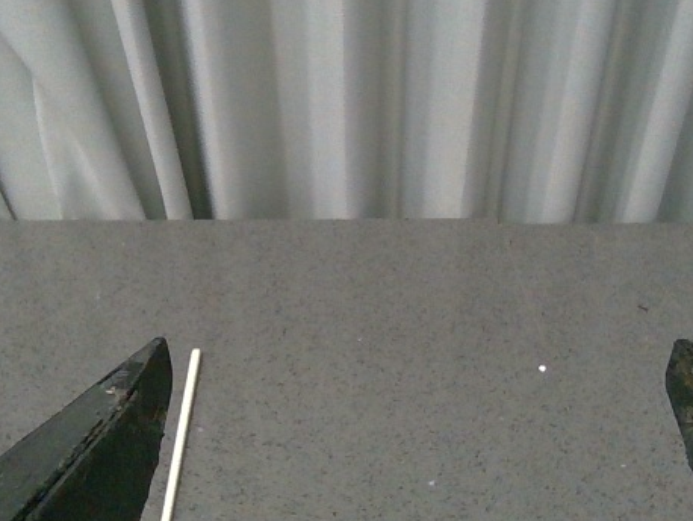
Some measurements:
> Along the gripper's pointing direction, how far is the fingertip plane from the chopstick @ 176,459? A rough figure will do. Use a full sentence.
For the fingertips to be even with the chopstick @ 176,459, the arm must advance 8 inches.
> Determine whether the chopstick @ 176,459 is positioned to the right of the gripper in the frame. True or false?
False.
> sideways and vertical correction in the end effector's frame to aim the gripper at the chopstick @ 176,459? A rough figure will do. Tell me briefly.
The gripper should go 5 inches left and 11 inches down.
